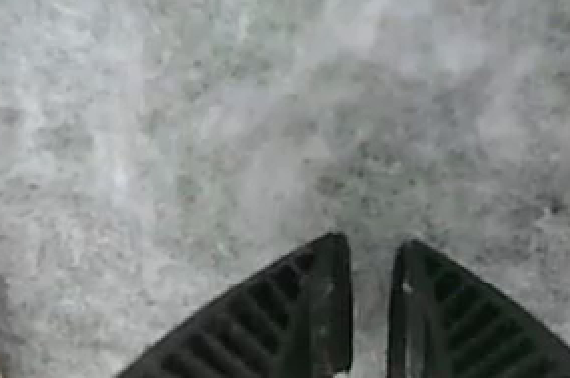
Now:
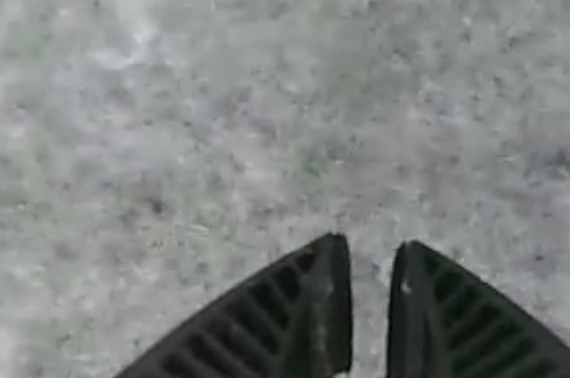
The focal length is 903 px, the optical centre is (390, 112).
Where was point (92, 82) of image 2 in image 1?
[526, 50]
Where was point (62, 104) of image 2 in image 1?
[482, 66]
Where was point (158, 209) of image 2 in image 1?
[551, 213]
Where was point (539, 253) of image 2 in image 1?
out of view
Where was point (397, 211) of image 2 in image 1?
out of view
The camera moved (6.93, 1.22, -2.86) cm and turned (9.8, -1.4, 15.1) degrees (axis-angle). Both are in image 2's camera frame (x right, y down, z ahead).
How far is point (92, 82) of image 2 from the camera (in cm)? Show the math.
Match in image 1: (526, 50)
Lens distortion: small
With the camera's turn undone = (526, 50) rotated by (-9.8, 1.4, -15.1) degrees = (548, 167)
Disparity in x = 548 − 92 = 456 px
Pixels from centre = 548 − 390 = 158 px
Depth = (focal length × move right − pixels from centre × move ahead) / disparity = (903 × 6.93 − 158 × (-2.86)) / 456 = (6257.79 − (-451.88)) / 456 = 6709.67 / 456 = 14.7 cm
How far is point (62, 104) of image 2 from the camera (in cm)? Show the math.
Match in image 1: (482, 66)
Lens distortion: small
With the camera's turn undone = (482, 66) rotated by (-9.8, 1.4, -15.1) degrees = (510, 194)
Disparity in x = 510 − 62 = 448 px
Pixels from centre = 510 − 390 = 120 px
Depth = (focal length × move right − pixels from centre × move ahead) / disparity = (903 × 6.93 − 120 × (-2.86)) / 448 = (6257.79 − (-343.2)) / 448 = 6600.99 / 448 = 14.7 cm
